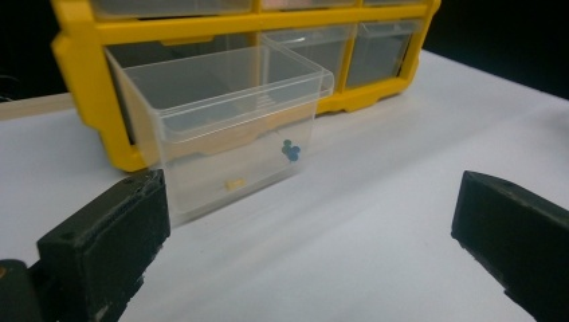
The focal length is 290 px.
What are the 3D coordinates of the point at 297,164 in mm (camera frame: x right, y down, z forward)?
(12, 3, 284)

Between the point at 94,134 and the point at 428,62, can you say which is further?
the point at 428,62

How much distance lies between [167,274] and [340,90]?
27.5cm

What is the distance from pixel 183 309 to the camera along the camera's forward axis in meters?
0.169

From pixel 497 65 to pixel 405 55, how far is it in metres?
0.465

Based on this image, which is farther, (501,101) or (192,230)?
(501,101)

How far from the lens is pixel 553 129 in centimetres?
39.0

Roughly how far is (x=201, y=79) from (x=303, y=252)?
0.148 meters

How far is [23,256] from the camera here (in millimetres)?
187

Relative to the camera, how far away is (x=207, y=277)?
0.186 meters

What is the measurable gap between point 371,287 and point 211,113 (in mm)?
148

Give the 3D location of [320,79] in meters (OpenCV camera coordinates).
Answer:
(0.023, -0.053, 0.191)

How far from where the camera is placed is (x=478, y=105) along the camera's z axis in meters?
0.434

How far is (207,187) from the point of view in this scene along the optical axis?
0.636 feet

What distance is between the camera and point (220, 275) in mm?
187

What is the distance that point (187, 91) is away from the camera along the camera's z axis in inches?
8.60

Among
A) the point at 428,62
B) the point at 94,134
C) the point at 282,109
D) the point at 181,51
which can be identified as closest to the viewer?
the point at 282,109
